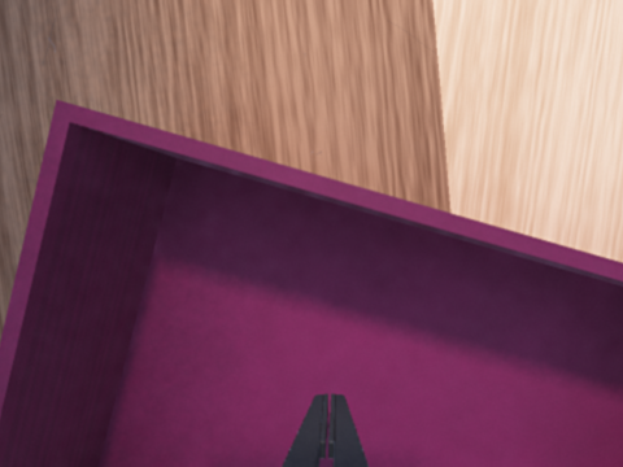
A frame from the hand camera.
Please report the distance between the lens and point x=380, y=439. Tell me briefly.
Looking through the camera, point x=380, y=439 is about 12.1 cm away.
Could you work out the distance between point x=561, y=448 and the tray at pixel x=351, y=302? Tell me briefly.
Between point x=561, y=448 and the tray at pixel x=351, y=302, the distance is 9.4 cm.
What depth would a depth sensor at the camera report for the tray at pixel x=351, y=302? Tell me briefly.
Looking through the camera, the tray at pixel x=351, y=302 is about 11.9 cm away.
What is the distance between the camera and point x=34, y=173? Tell me briefly.
Relative to the camera, point x=34, y=173 sits at a depth of 13.3 cm.
Find the real distance, not the image one, between point x=34, y=173 and point x=261, y=131. Tell me briefly.
Going straight from point x=34, y=173 to point x=261, y=131 covers 8.6 cm.
